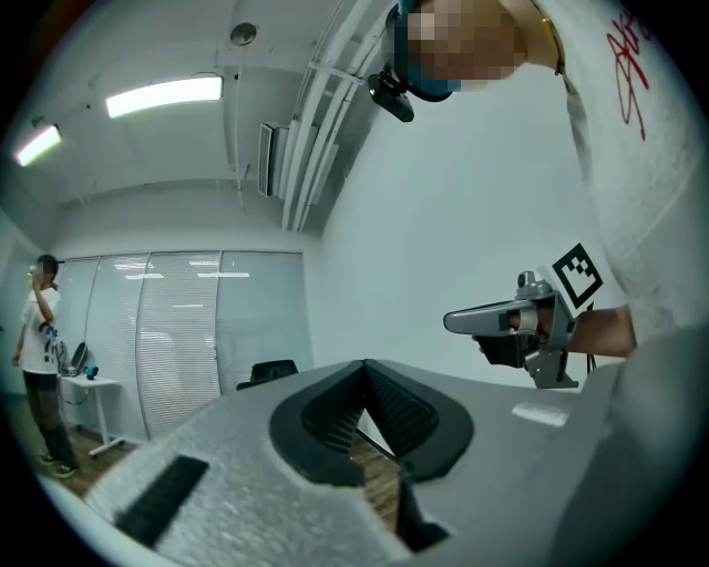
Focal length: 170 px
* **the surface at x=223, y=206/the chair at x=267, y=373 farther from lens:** surface at x=223, y=206
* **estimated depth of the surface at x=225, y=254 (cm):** 201.6
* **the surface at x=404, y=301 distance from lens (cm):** 101.0
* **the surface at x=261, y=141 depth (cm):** 138.4
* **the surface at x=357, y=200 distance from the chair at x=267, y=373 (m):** 1.678
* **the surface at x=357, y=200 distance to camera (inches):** 63.9
